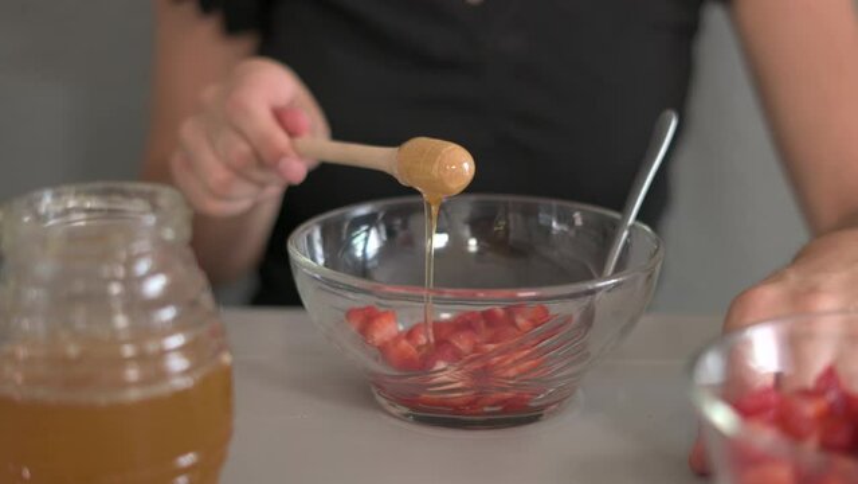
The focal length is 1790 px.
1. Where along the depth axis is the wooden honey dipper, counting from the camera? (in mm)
about 940 mm
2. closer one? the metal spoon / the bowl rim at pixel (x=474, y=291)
the bowl rim
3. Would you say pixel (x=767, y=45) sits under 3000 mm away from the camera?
yep
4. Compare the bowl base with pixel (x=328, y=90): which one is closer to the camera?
the bowl base
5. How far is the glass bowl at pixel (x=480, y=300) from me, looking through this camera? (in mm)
about 901 mm
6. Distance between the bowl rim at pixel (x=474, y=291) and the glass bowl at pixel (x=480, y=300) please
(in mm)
about 8 mm
